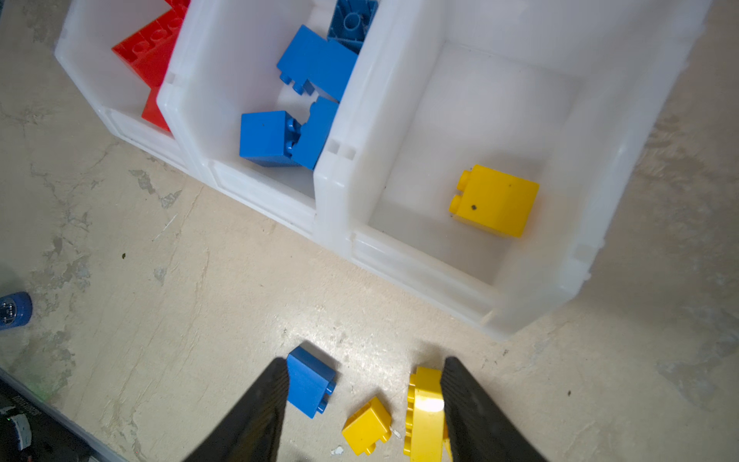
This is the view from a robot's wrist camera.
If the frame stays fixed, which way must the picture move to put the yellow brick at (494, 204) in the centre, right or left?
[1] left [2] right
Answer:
1
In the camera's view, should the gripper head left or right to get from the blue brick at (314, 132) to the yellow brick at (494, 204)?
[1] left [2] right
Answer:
2
